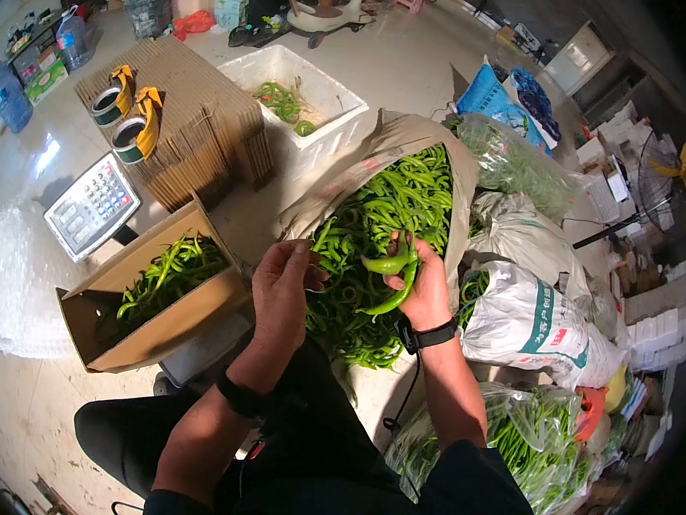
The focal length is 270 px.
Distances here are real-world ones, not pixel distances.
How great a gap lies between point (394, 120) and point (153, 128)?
3.006 ft

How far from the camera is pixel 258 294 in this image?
0.273 m

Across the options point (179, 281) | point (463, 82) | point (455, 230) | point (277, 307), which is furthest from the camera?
point (463, 82)

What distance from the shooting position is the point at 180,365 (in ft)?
1.847

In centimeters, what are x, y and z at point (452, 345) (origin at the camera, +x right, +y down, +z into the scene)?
(16.5, 13.2, 35.7)

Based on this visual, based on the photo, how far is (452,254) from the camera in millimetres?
783

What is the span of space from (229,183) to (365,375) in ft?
2.556

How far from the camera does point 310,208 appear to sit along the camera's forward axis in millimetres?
811

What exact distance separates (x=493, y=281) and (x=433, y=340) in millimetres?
548

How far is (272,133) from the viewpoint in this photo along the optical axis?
0.763 m

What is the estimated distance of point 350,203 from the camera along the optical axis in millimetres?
759

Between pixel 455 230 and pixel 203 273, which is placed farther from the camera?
pixel 455 230

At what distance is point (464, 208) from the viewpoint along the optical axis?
2.600ft

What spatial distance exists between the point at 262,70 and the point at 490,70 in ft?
4.379

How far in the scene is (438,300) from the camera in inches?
14.03

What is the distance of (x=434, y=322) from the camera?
1.182ft

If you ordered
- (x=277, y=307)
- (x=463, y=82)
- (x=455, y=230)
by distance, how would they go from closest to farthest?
(x=277, y=307), (x=455, y=230), (x=463, y=82)

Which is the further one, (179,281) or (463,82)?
(463,82)

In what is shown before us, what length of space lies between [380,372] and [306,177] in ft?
2.421

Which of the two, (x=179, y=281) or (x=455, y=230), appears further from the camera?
(x=455, y=230)

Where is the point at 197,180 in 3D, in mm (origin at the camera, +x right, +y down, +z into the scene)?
(-385, -203, 603)

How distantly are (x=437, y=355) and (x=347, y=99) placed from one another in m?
0.889

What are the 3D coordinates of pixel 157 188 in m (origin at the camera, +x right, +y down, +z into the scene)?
(-0.438, -0.160, 0.499)
